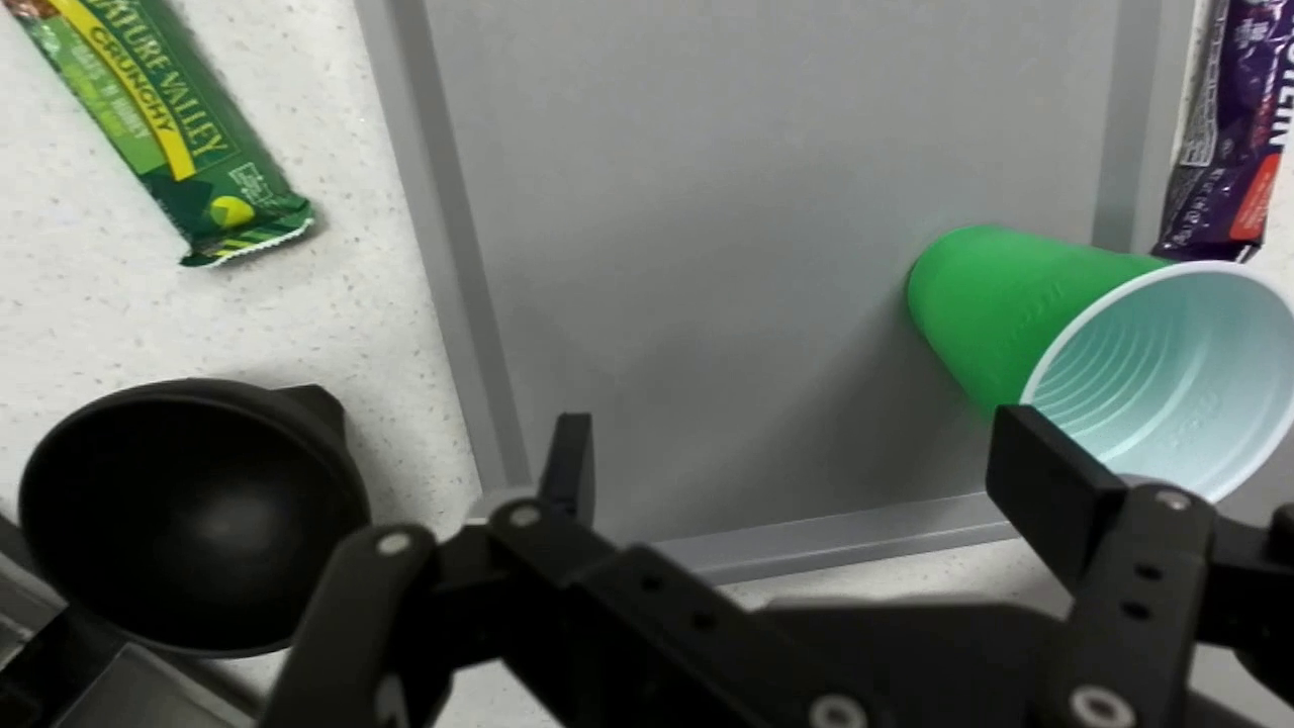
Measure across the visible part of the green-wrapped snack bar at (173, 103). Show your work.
Physical size ≈ 4.2 cm
Opposite edges: (112, 145), (213, 76)
Size in the image = sqrt((213 - 112)^2 + (145 - 76)^2) = 122 px
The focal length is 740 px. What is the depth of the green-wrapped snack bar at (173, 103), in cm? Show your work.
Depth = focal length * physical size / size in the image = 740 * 4.2 / 122 = 25.5 cm
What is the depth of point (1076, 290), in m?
0.219
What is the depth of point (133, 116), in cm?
25.4
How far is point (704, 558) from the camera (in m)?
0.367
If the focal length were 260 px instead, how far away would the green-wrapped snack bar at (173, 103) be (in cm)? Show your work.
Depth = focal length * physical size / size in the image = 260 * 4.2 / 122 = 9.0 cm
